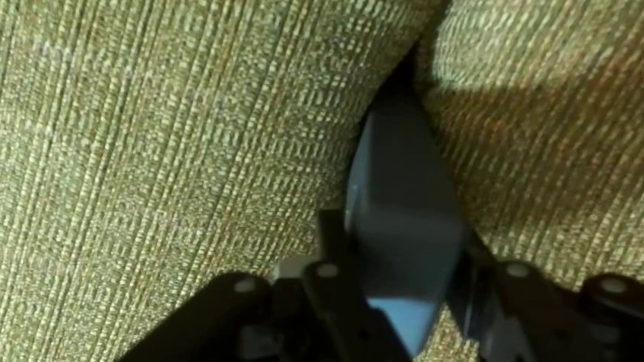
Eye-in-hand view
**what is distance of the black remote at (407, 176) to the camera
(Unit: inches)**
Somewhere near 6 inches.

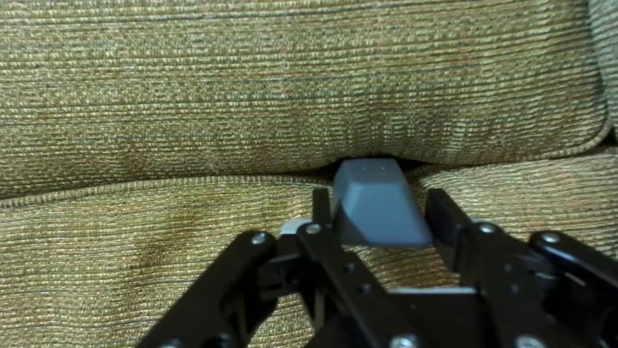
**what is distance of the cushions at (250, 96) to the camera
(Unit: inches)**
Somewhere near 8 inches.

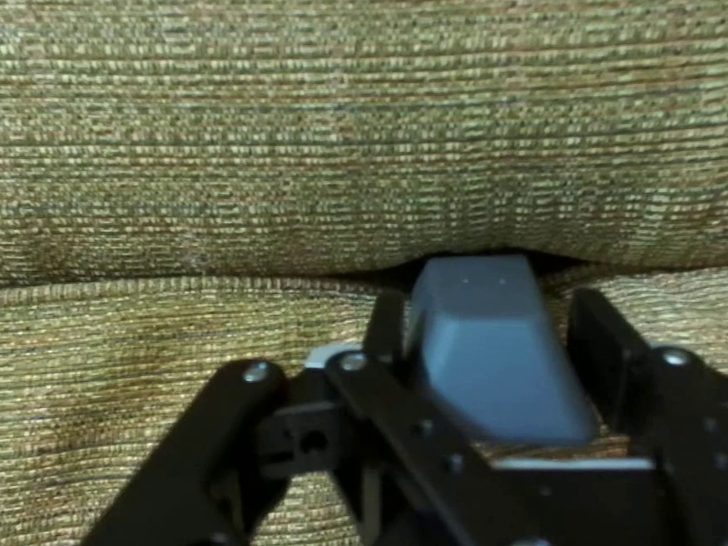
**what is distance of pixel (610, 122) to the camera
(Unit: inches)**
Somewhere near 7 inches.

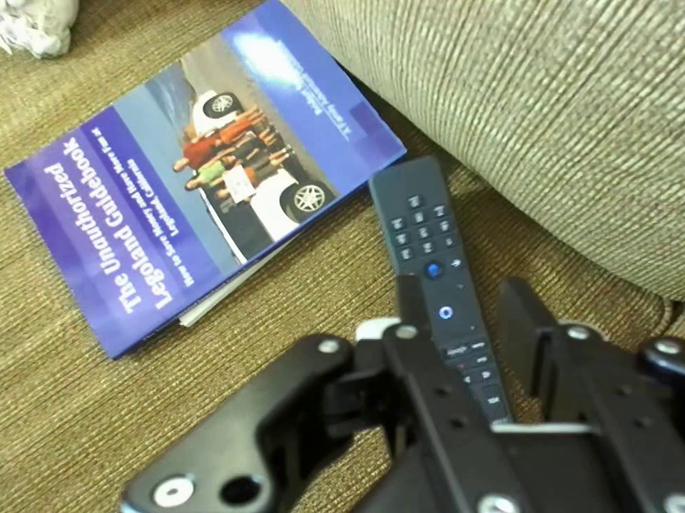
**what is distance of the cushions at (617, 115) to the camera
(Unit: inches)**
Somewhere near 8 inches.

